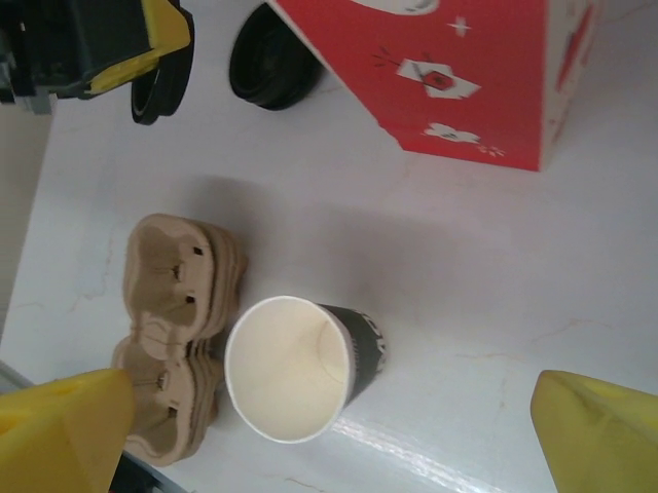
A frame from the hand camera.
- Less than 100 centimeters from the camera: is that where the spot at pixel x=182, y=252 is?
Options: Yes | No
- Yes
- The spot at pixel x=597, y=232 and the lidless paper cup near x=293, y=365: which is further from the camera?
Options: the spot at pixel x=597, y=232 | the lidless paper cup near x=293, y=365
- the lidless paper cup near x=293, y=365
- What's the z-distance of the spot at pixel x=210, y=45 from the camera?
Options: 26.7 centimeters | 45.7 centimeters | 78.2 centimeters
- 45.7 centimeters
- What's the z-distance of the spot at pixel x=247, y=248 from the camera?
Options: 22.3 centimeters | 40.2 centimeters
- 40.2 centimeters
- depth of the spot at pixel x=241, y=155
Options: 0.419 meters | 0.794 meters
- 0.419 meters
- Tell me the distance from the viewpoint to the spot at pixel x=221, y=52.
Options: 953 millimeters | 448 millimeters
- 448 millimeters
